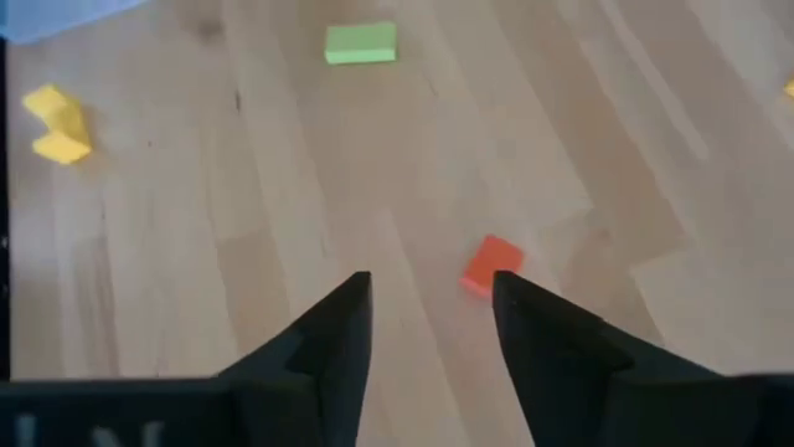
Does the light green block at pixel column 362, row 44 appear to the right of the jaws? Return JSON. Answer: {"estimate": false}
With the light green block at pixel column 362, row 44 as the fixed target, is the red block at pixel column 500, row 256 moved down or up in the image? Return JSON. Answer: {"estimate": "up"}
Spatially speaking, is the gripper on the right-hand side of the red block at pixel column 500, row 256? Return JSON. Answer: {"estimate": false}
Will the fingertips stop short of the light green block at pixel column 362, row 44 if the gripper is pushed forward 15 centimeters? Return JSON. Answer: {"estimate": true}
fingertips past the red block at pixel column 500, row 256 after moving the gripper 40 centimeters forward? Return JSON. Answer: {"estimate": true}
